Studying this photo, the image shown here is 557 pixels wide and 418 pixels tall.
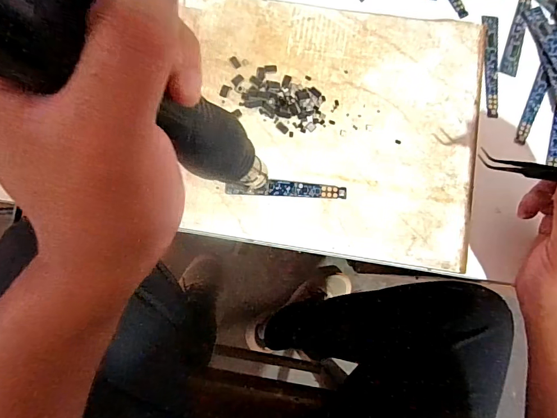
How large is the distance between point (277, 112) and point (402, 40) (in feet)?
0.450

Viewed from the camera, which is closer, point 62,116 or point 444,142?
point 62,116

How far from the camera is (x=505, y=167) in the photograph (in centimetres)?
31.0

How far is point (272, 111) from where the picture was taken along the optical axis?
341 millimetres

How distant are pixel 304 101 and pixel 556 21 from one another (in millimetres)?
265

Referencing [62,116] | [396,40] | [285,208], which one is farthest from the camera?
[396,40]

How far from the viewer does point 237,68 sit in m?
0.348

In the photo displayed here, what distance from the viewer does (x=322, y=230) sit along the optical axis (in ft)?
1.098

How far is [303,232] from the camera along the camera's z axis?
0.334 metres

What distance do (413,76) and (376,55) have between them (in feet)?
0.127

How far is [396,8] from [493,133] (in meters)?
0.148

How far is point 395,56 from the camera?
365 mm

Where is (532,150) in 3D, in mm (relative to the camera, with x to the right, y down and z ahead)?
(238, -55, 375)

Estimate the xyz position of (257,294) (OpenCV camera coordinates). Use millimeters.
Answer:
(-53, 216, 995)

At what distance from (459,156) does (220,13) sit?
24.4cm

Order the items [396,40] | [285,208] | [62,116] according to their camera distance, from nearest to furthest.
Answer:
[62,116] < [285,208] < [396,40]

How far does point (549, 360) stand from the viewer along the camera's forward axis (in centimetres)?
31.0

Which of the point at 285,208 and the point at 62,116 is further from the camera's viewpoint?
the point at 285,208

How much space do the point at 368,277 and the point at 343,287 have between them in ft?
0.354

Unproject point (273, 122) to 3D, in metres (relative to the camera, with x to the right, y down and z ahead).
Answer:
(-0.004, -0.073, 0.343)

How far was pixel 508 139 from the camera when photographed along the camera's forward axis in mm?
373

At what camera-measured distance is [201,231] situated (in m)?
0.324
